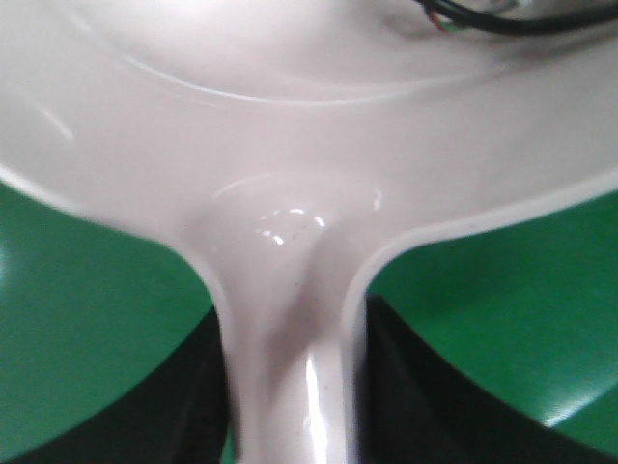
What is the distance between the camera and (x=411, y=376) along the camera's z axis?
0.085 metres

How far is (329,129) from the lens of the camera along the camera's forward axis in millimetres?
141

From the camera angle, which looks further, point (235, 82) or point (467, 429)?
point (235, 82)

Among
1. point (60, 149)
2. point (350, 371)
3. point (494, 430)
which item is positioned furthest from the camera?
point (60, 149)

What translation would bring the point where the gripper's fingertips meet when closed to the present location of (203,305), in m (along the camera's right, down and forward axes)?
(-0.043, 0.013, 0.094)

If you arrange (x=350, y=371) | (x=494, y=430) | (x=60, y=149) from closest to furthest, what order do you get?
(x=494, y=430), (x=350, y=371), (x=60, y=149)

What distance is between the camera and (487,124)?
131 mm

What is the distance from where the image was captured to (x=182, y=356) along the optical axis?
0.290ft

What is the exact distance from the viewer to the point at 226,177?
0.439 feet

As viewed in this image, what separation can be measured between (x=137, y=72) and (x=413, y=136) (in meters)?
0.081

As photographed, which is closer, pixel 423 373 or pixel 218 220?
pixel 423 373

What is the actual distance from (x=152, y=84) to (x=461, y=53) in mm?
89

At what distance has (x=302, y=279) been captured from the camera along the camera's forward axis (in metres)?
0.118

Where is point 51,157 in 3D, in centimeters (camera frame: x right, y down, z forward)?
(-6.6, -1.4, 12.9)

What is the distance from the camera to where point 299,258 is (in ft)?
0.393

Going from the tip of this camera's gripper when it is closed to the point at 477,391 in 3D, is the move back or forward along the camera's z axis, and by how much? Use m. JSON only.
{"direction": "back", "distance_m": 0.044}

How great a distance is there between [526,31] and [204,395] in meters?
0.120

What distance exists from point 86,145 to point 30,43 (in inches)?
1.17

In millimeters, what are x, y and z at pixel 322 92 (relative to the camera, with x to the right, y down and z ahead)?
(7, -35, 143)

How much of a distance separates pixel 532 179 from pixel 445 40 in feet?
0.151

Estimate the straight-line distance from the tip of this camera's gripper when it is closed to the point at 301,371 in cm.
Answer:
1.3

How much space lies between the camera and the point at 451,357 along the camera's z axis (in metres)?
0.196

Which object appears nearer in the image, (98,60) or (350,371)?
(350,371)

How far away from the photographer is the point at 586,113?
0.124 m

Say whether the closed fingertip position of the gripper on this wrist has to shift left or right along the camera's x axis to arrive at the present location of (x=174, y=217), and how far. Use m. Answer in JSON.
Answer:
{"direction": "left", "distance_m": 0.033}

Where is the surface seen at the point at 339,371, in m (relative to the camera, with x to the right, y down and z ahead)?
(0.009, 0.036, 0.108)

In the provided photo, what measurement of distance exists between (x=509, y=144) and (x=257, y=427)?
95mm
